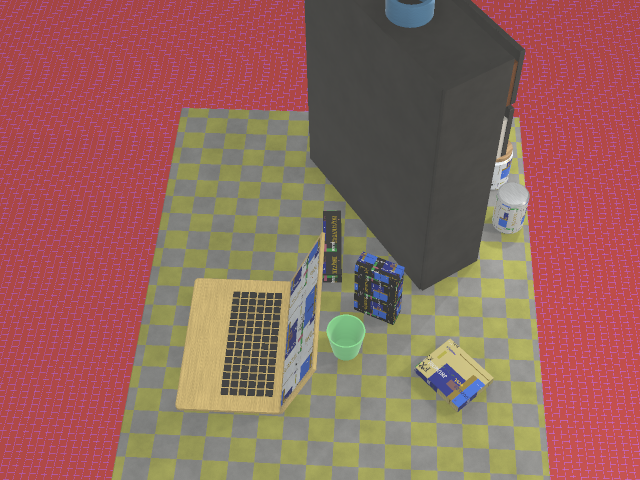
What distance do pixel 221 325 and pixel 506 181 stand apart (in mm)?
789

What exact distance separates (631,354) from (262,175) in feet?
4.702

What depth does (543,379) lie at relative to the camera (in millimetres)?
3173

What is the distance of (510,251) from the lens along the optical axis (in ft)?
7.779

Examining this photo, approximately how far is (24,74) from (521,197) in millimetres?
2432

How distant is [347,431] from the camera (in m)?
2.102

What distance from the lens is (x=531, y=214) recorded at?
3566 mm

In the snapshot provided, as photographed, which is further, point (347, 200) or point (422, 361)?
point (347, 200)

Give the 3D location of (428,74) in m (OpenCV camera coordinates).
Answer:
(0.196, -0.299, 1.826)

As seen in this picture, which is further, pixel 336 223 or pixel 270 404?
pixel 336 223

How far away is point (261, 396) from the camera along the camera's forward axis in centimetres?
214.0

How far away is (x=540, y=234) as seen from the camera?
3.513 m

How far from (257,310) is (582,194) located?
175.6 cm

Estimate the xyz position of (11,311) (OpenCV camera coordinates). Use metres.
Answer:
(-1.024, 0.237, 3.357)

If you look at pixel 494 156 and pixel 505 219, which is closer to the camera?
pixel 494 156

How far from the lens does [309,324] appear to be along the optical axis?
6.771 ft

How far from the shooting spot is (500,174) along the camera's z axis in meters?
2.434
